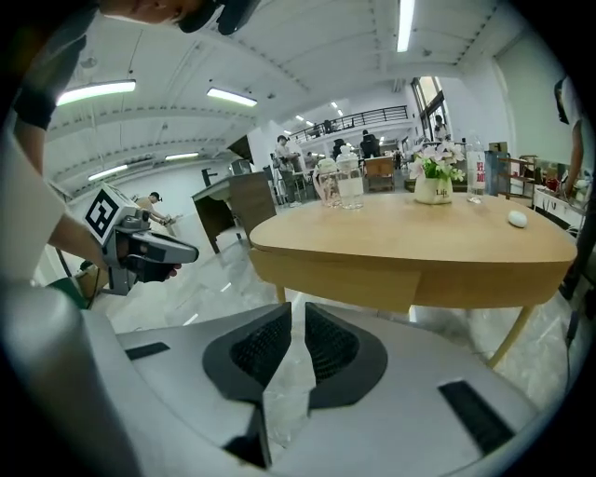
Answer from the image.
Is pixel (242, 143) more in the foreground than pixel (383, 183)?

no

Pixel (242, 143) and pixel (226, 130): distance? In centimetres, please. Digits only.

70

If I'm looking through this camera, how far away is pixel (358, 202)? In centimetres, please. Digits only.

44

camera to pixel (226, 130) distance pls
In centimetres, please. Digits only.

377

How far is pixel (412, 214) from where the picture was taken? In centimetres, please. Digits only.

29

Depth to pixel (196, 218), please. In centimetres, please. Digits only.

194

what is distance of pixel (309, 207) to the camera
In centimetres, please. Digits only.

62

